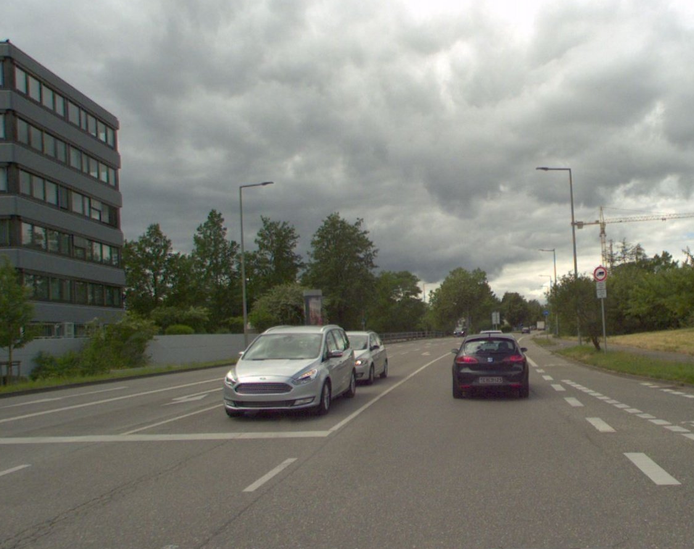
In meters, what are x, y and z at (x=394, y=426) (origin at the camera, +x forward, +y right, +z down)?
(9.46, 0.81, 2.39)

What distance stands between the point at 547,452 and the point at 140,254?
7832cm

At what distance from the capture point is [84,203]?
52.5m

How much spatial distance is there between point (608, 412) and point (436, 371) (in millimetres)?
11970

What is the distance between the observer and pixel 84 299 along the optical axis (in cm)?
5092

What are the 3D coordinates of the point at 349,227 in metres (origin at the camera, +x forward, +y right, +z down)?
(72.31, 1.00, -5.29)

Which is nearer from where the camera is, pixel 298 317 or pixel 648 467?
pixel 648 467

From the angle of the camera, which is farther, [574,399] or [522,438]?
[574,399]

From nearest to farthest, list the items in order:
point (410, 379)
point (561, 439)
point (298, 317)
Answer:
point (561, 439) → point (410, 379) → point (298, 317)

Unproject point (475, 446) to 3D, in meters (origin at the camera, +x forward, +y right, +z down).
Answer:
(7.46, 1.70, 2.20)

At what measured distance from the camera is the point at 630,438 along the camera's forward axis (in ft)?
24.3

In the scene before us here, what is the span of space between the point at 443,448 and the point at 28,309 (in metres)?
26.0

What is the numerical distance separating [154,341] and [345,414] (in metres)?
28.1

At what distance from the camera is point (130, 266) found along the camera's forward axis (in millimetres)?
77780

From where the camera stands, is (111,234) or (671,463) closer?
(671,463)

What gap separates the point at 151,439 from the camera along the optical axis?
9.43 metres

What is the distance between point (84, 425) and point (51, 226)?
3949cm

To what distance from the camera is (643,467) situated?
574 centimetres

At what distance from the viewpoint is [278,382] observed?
10877mm

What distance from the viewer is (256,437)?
909cm

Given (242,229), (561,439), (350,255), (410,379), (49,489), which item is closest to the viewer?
(49,489)

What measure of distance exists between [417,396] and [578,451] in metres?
7.02

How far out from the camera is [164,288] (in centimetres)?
7706
